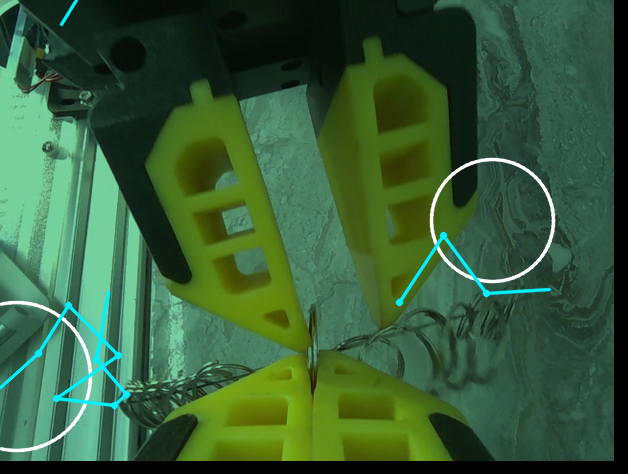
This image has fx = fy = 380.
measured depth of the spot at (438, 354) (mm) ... 244
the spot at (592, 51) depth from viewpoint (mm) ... 338
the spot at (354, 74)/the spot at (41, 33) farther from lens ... spot at (41, 33)
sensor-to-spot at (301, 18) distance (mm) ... 85
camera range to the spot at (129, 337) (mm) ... 248
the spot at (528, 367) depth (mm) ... 242
